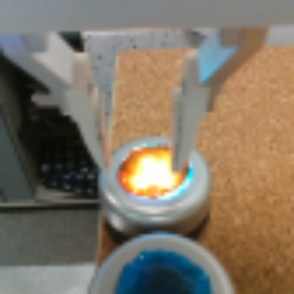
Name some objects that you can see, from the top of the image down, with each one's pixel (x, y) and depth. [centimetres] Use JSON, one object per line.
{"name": "silver metal container", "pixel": [187, 208], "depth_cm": 19.9}
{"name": "white bowl", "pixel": [106, 278], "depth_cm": 16.9}

